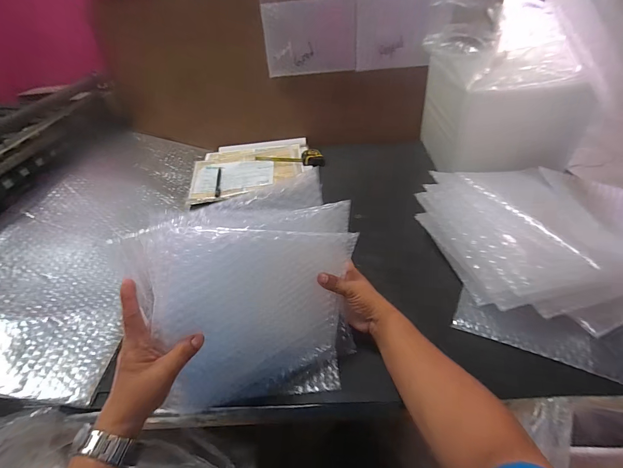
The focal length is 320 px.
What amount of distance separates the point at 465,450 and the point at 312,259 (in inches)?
10.02

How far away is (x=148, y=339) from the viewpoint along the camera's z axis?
0.334 metres

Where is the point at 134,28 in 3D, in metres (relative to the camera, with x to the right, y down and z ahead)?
(-0.441, -0.512, 0.804)

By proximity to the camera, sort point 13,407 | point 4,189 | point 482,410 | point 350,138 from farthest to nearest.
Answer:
point 350,138 > point 4,189 > point 13,407 > point 482,410

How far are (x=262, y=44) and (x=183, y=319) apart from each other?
32.35 inches

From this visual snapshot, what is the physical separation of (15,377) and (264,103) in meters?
0.853

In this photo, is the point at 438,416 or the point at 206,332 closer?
the point at 438,416

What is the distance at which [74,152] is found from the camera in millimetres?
870

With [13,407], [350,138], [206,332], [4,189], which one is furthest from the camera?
[350,138]

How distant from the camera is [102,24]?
78.4 centimetres

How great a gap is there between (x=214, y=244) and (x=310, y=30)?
2.536 ft

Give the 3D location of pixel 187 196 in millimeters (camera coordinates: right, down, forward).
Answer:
(-330, -100, 861)

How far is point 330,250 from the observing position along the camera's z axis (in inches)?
17.17

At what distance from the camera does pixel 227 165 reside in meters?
0.957

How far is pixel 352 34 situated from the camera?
34.28 inches

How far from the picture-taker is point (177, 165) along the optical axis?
0.955 metres

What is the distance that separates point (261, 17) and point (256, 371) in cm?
86.5

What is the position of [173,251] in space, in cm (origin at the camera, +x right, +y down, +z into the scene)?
(-13.7, 1.7, 31.9)

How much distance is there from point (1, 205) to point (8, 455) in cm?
50.6

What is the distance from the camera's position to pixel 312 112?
99.3 cm

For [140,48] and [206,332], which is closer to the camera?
[206,332]

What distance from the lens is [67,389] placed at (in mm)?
452
